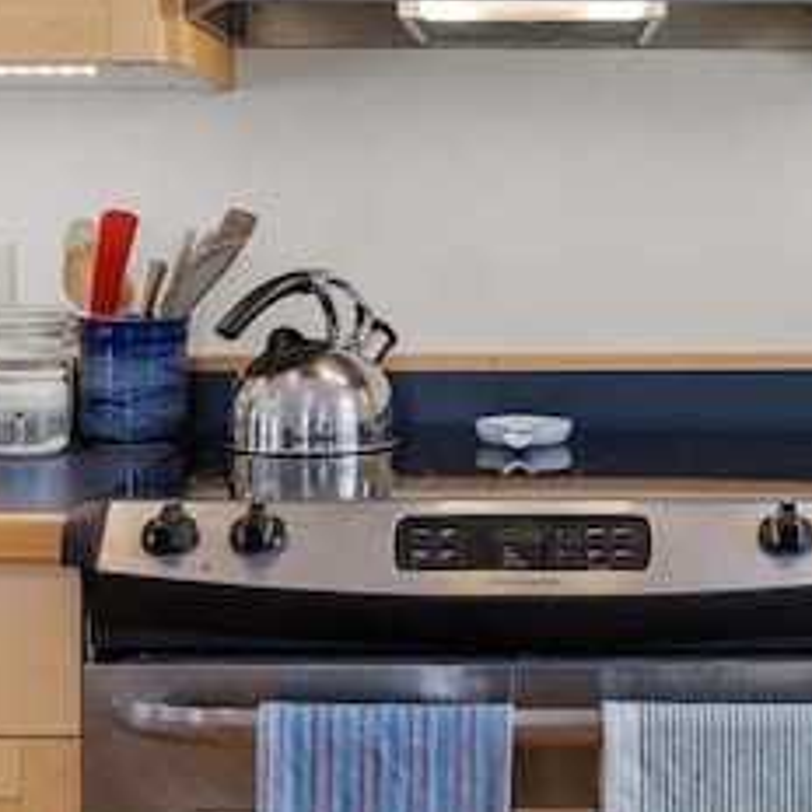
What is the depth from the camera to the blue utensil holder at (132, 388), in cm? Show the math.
Edges: (132, 316), (132, 445)
Real span across the line of sight ~ 15.5 cm
Span in the image = 445 - 316 = 129 px
Focal length ~ 1650 px
Distance from the camera = focal length * real span / span in the image = 1650 * 15.5 / 129 = 198.3 cm
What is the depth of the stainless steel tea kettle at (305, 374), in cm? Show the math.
Edges: (305, 269), (305, 456)
Real span across the line of sight ~ 20.3 cm
Span in the image = 456 - 269 = 187 px
Distance from the camera = focal length * real span / span in the image = 1650 * 20.3 / 187 = 179.1 cm
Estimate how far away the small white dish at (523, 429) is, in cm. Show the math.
Edges: (474, 431), (573, 431)
Real span across the line of sight ~ 11.6 cm
Span in the image = 573 - 474 = 99 px
Distance from the camera = focal length * real span / span in the image = 1650 * 11.6 / 99 = 193.3 cm
